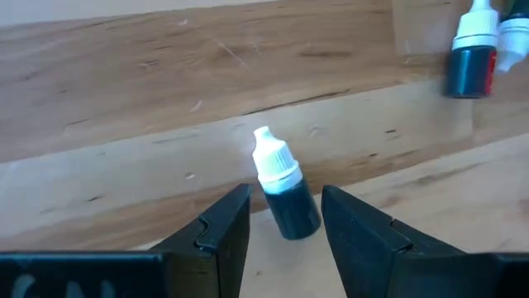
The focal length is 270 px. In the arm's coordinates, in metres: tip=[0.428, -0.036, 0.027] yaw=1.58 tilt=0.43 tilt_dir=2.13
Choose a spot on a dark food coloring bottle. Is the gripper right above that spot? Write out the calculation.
Dark food coloring bottle: pixel (284, 196)
Where the gripper would land: (291, 197)
Gap right in the image ≈ -0.003 m
Gap up in the image ≈ 0.001 m
Image right, in the arm's axes = (cos(yaw), sin(yaw)) = (cos(1.58), sin(1.58)) = (-0.009, 1.000)
Image up, in the arm's axes = (-sin(yaw), cos(yaw)) = (-1.000, -0.009)
Move = gap right × image right + gap up × image up = -0.003 × (-0.009, 1.000) + 0.001 × (-1.000, -0.009) = (-0.001, -0.003) m
Target = tip + move = (0.428, -0.036) + (-0.001, -0.003) = (0.427, -0.039) m
Length of the move = √((-0.001)² + (-0.003)²) = 0.003 m
Lined up (within 0.02 m)? 0.003 < 0.02, so yes
